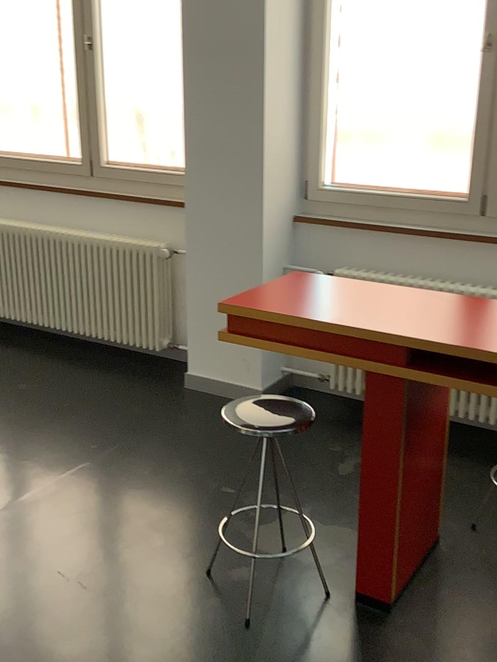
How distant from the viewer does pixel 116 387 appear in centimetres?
420

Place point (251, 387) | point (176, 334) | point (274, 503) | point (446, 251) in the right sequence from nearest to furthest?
point (274, 503), point (446, 251), point (251, 387), point (176, 334)

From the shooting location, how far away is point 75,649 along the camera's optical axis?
2280mm

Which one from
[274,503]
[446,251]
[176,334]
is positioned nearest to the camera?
[274,503]

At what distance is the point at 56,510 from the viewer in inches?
118

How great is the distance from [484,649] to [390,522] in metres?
0.44

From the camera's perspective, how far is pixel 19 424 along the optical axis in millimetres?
3714

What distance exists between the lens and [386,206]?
370cm

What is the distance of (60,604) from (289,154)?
7.50 feet

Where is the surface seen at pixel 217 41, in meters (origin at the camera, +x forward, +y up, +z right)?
(3.58, 1.29, -0.14)

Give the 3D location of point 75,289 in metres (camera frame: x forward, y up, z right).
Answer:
(4.62, 0.24, -0.99)

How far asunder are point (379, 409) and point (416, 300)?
1.15 ft

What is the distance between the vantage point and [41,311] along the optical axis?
189 inches

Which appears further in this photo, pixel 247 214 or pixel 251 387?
pixel 251 387

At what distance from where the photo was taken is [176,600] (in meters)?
2.50

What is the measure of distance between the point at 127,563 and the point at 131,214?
7.62 ft

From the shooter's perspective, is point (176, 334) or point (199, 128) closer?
point (199, 128)

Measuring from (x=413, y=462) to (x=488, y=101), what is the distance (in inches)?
67.0

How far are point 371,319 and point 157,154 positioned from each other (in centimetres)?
254

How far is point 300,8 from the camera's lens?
12.1ft

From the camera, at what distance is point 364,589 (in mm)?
2439

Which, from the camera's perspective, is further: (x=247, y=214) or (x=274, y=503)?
(x=247, y=214)

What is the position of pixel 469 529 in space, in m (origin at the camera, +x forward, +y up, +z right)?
(2.87, -0.72, 0.80)
